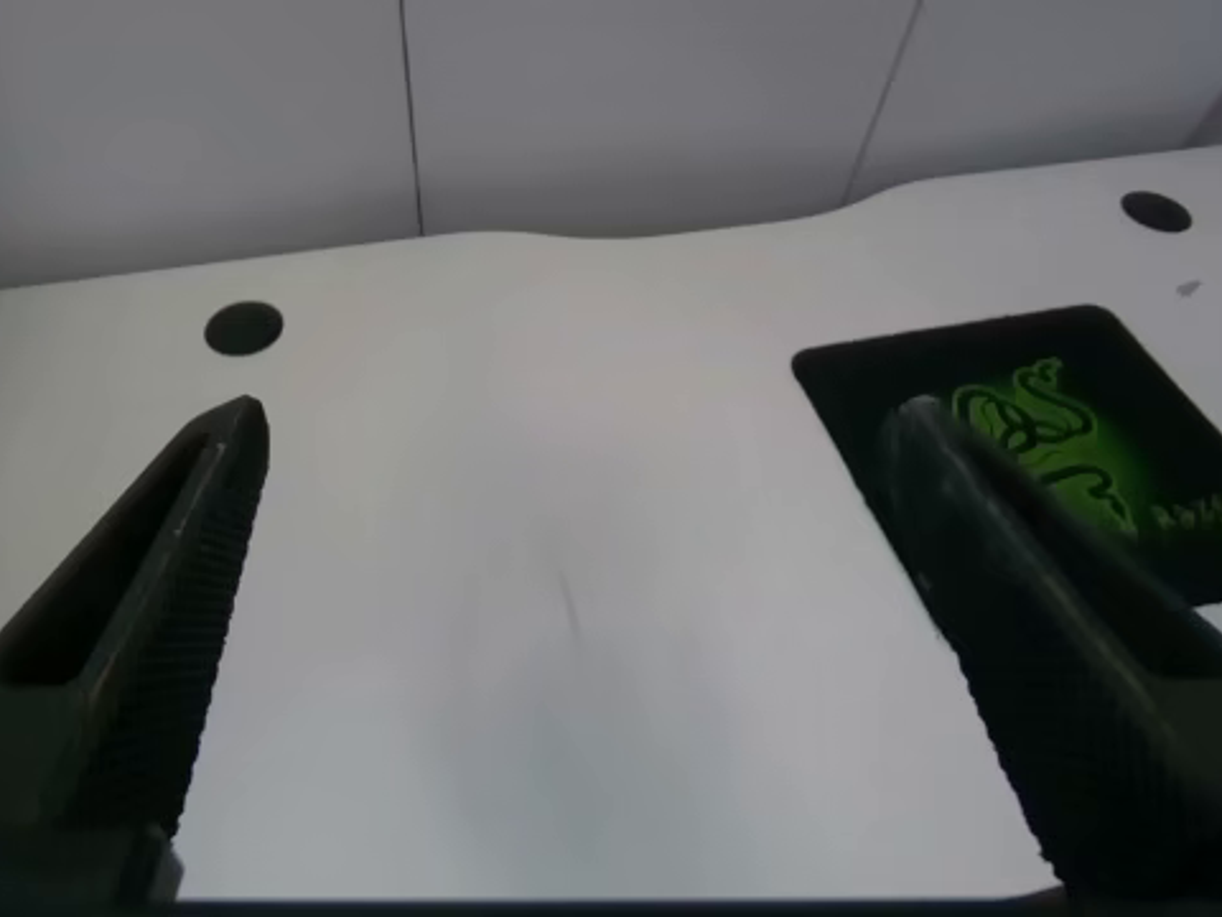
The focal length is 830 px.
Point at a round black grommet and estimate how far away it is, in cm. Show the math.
Location: (248, 322)
Edges: (207, 328), (281, 328)
Apparent size = 281 - 207 = 74 px
True size ~ 5.5 cm
Distance from the camera = focal length * true size / apparent size = 830 * 5.5 / 74 = 61.7 cm
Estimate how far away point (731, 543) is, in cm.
51.6
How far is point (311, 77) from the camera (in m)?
0.603
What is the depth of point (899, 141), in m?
0.743
